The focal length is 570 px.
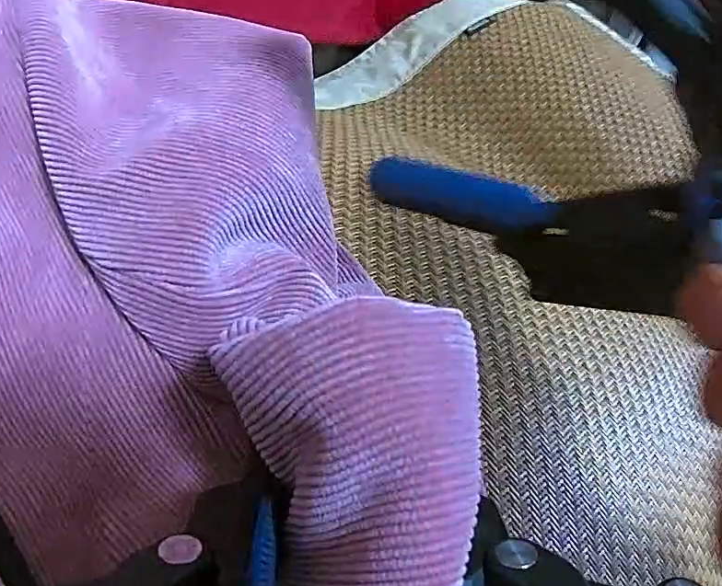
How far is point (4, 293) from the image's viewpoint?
0.118 metres

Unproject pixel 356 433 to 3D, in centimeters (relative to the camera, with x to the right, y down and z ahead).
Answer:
(-0.1, 2.4, 9.3)

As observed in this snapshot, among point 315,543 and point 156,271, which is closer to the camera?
point 315,543

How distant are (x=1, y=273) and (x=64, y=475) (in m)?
0.052

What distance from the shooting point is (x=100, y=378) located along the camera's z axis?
0.122m

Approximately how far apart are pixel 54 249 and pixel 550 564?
0.437ft

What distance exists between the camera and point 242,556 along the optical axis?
8.6 cm

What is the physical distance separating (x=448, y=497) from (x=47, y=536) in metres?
0.082

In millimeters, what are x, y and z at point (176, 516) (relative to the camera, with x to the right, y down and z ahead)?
(-39, 48, 109)

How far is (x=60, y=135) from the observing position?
139 mm

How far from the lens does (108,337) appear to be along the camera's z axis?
0.420ft

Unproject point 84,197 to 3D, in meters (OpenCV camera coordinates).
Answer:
(-0.073, -0.026, 0.136)

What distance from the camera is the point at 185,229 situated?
139 mm

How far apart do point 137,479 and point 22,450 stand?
28 millimetres

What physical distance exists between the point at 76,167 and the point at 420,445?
0.378 feet

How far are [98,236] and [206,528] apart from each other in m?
0.080

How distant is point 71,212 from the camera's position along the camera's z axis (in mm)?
134

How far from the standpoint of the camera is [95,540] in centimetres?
10.2

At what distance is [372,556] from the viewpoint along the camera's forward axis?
86mm
